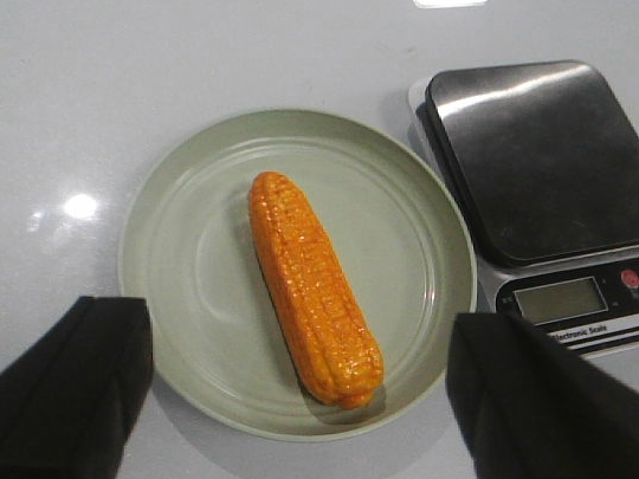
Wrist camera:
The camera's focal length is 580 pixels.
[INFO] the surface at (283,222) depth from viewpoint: 30.8 centimetres
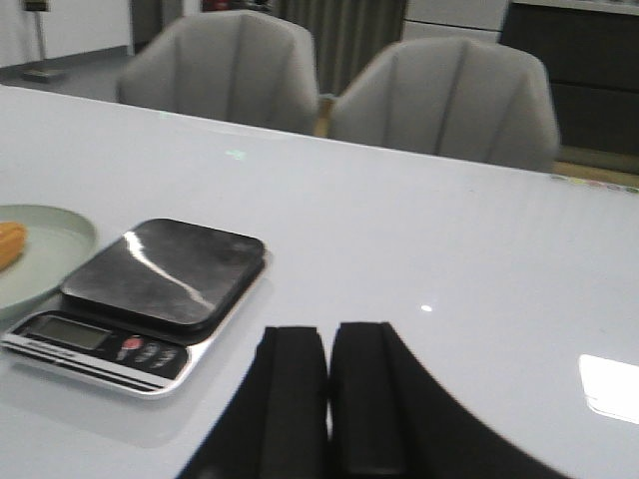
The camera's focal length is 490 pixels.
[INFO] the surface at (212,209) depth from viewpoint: 62.2 centimetres
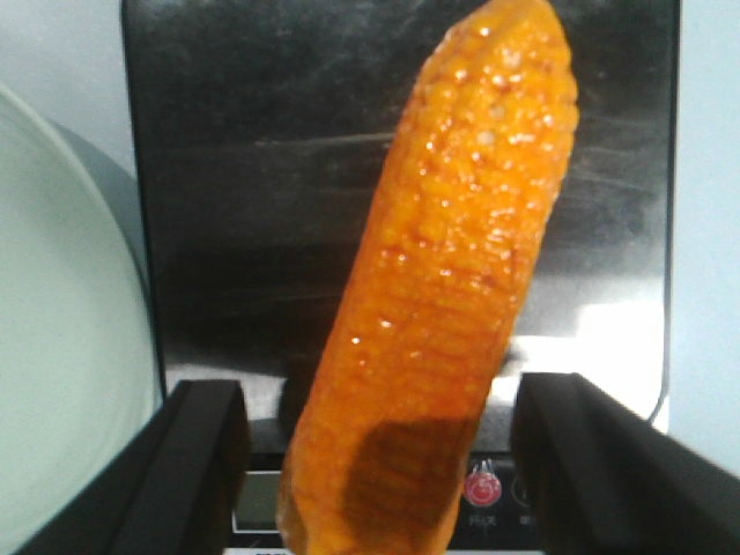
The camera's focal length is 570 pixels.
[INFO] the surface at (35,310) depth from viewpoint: 19.1 centimetres
